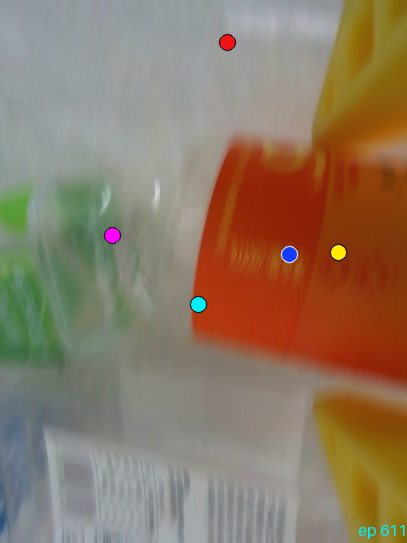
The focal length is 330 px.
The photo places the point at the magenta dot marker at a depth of 9.7 centimeters.
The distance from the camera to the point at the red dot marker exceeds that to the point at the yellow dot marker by 5.2 centimeters.
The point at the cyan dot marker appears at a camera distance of 7.3 centimeters.
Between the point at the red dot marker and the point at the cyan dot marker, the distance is 9.8 centimeters.
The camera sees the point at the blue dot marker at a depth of 6.6 centimeters.
